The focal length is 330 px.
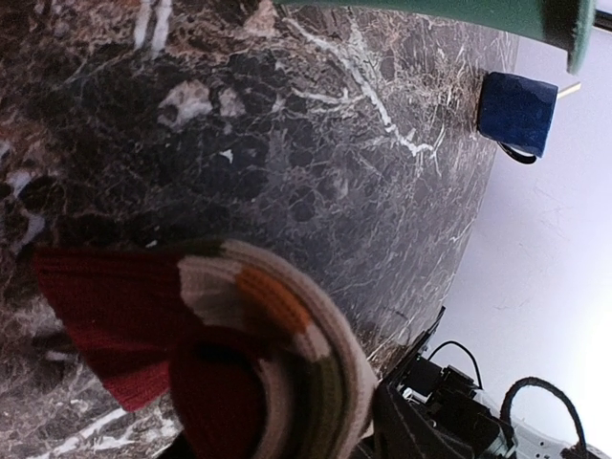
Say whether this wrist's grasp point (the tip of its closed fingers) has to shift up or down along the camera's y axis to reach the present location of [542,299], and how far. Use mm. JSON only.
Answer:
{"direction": "down", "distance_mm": 93}

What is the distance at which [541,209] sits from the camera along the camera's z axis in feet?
1.764

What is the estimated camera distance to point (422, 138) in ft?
0.701

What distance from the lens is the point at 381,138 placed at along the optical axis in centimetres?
16.8

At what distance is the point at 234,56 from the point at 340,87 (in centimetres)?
5.6

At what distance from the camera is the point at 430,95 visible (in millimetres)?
200

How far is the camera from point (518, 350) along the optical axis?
0.594 metres

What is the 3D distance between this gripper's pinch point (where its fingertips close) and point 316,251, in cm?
8.2

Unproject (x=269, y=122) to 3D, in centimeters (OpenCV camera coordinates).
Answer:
(-1.0, -3.6, 10.6)

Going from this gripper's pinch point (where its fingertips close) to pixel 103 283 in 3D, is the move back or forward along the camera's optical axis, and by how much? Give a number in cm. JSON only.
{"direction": "back", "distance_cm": 2.2}

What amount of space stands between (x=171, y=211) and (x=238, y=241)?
0.031 metres

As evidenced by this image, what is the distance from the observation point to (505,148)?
364mm

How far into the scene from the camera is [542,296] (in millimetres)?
555

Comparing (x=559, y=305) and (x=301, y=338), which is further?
(x=559, y=305)

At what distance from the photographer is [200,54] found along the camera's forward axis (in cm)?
7.8

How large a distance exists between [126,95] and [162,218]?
0.037 m

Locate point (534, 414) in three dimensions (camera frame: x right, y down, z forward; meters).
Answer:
(0.586, 0.455, 0.577)

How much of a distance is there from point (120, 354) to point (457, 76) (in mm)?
289

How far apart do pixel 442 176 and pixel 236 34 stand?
0.822 ft

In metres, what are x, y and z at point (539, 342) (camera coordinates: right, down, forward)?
(0.537, 0.248, 0.562)

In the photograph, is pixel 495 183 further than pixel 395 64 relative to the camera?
Yes

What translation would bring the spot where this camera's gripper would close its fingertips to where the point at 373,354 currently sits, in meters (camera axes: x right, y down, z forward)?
(0.080, 0.080, 0.242)

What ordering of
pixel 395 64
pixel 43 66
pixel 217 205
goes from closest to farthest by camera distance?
1. pixel 43 66
2. pixel 217 205
3. pixel 395 64

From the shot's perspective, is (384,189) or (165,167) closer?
(165,167)

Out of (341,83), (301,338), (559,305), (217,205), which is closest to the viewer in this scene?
(301,338)

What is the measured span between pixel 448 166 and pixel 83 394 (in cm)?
32.0

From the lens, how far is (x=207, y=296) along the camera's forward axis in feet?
0.255
